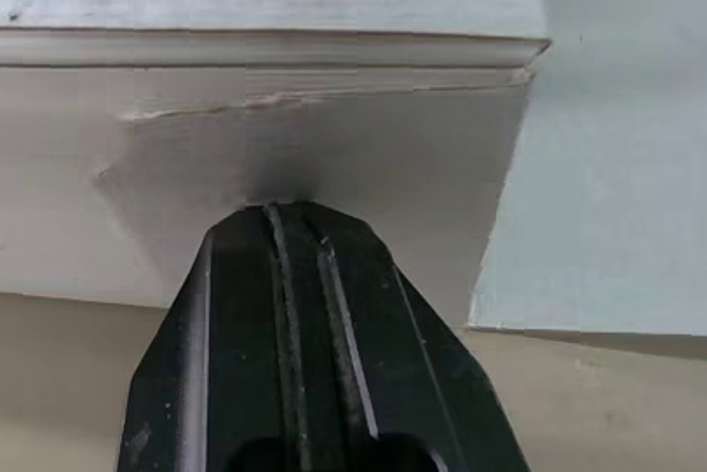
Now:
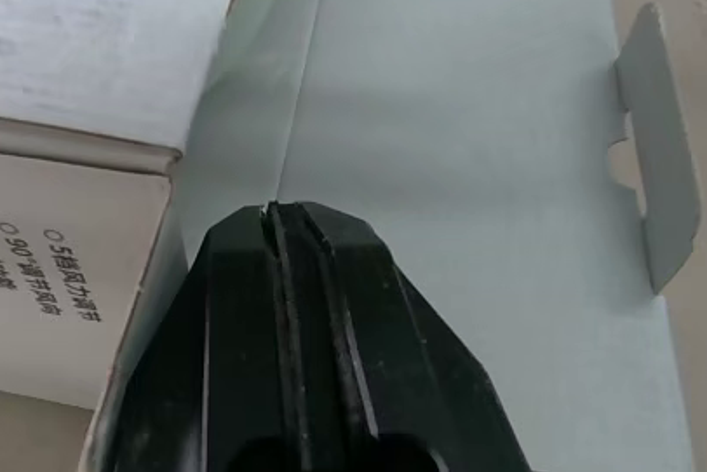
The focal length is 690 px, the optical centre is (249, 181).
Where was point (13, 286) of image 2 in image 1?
hidden
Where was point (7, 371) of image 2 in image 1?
hidden
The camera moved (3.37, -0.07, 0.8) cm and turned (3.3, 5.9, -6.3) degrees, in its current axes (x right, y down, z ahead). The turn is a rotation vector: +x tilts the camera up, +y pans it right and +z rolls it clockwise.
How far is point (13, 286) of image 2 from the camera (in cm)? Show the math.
Same point in image 1: hidden, so can't triangulate
Estimated depth ≈ 9.4 cm
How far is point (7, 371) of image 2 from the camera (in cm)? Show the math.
Same point in image 1: hidden, so can't triangulate
Estimated depth ≈ 11.9 cm
